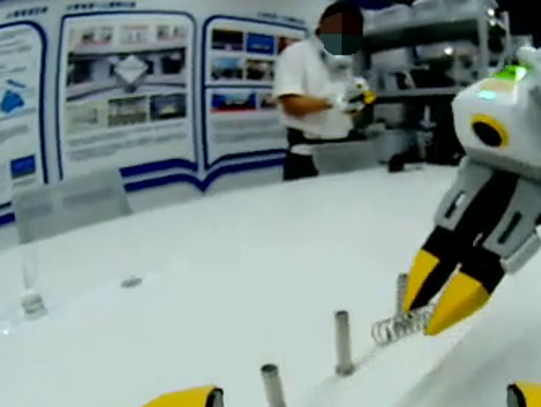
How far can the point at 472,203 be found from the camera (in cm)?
21.1

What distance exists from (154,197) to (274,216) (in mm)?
1608

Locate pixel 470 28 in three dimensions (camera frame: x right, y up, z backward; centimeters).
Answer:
(138.2, 135.7, -200.2)

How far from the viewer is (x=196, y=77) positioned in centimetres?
225.6

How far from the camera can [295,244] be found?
0.61 meters

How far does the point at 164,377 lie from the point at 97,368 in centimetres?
8.3

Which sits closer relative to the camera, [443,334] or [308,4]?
[443,334]

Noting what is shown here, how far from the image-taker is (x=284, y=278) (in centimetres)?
47.4

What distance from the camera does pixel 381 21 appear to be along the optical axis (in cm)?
246.6

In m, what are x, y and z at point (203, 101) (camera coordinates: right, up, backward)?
(-0.494, 0.705, -2.315)

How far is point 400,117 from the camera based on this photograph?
334.1cm

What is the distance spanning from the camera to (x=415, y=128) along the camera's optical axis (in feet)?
8.05

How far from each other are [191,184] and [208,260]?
1864 mm

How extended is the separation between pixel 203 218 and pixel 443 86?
203.2cm

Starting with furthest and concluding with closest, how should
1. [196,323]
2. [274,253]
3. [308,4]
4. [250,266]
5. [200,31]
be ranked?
[308,4] > [200,31] > [274,253] > [250,266] > [196,323]

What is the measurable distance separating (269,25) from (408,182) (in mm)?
1965

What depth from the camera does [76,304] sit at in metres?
0.45

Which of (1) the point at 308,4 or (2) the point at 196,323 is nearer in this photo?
(2) the point at 196,323

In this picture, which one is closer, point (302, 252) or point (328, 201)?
point (302, 252)

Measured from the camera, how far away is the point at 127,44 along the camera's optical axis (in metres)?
1.94

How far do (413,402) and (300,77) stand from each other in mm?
1458

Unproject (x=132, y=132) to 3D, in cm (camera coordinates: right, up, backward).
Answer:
(-91.2, 45.6, -206.8)

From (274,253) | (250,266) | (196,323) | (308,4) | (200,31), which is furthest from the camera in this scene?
(308,4)
